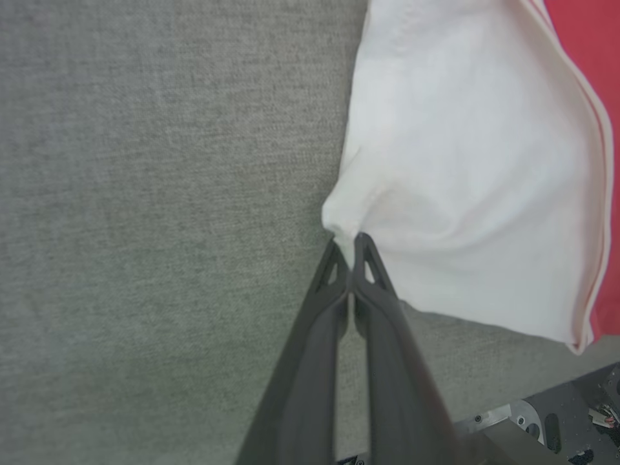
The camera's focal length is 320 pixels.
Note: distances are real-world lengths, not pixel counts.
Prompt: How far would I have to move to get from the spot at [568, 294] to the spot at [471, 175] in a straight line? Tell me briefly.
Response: 8 centimetres or so.

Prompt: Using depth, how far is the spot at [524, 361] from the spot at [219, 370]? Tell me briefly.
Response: Straight line: 13 centimetres.

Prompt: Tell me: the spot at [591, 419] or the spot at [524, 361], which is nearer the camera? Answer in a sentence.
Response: It looks like the spot at [524, 361] is nearer.

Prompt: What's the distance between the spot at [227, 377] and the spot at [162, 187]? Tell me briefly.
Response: Around 7 centimetres.

